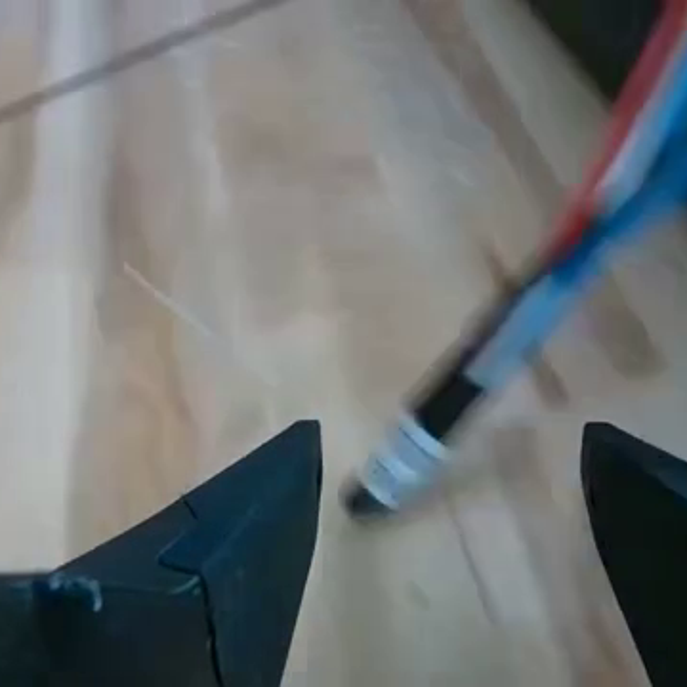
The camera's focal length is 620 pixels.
### Relative to the gripper, how far over to the left or right is the small metal-tipped connector at 403,458?
Something like 1.0 cm left.

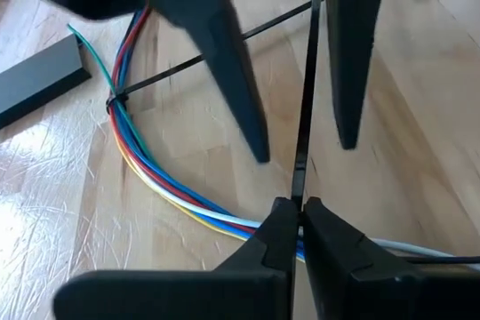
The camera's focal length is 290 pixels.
### Relative to the gripper, how far over to the left or right is the black ziptie strap at 299,181?
Something like 0.3 cm right.

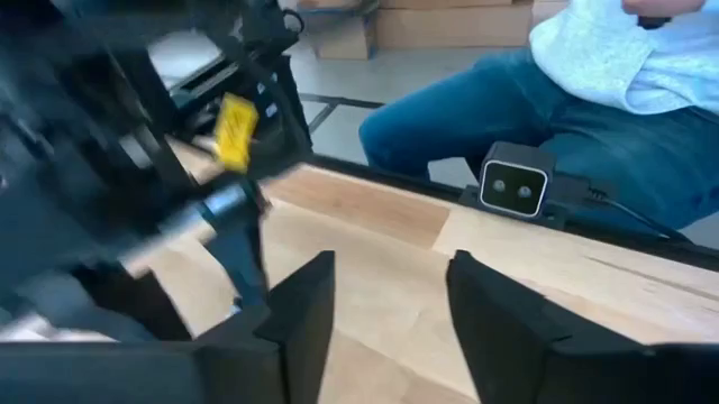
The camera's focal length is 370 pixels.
### Relative to the gripper, how far over to the left or right is the yellow tag at 235,132?
Something like 6.5 cm left.

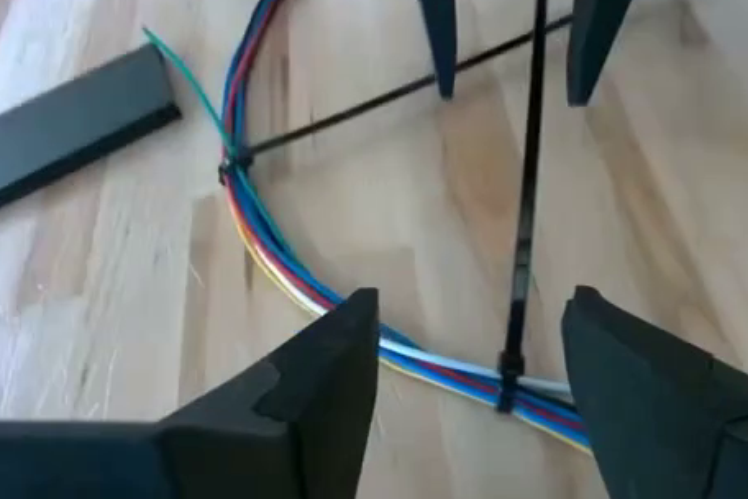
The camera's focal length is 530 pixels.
### Relative to the gripper, how far over to the left or right is the flat black strip at 23,145?
Something like 19.6 cm left.

